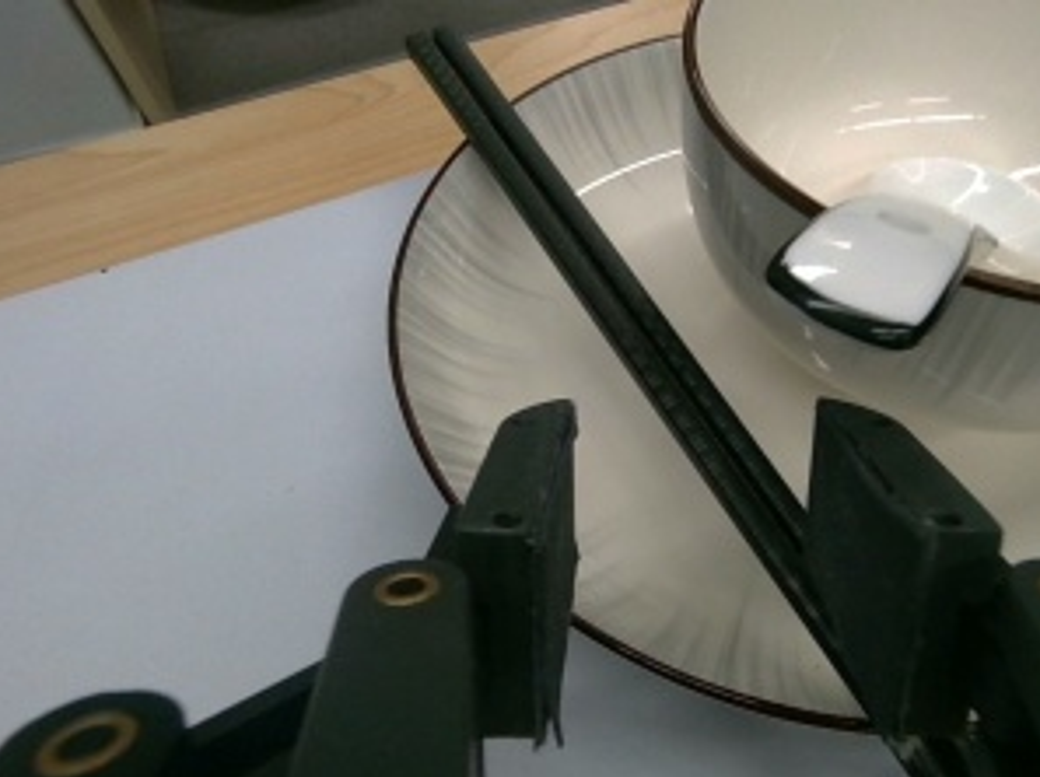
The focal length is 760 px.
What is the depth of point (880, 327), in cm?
7.3
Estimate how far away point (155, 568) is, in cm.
15.4
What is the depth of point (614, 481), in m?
0.154
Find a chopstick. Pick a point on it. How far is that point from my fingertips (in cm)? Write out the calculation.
Where the fingertips would meet: at (681, 470), depth ≈ 11.4 cm
Chopstick: at (747, 484), depth ≈ 10.8 cm
Ahead = object depth − fingertip depth = 10.8 − 11.4 = -0.6 cm
Right of the fingertips ≈ 0.9 cm
Down from the fingertips ≈ 0.2 cm
Straight-line distance = √(ahead² + right² + down²) = √((-0.6)² + 0.9² + 0.2²) = 1.1 cm
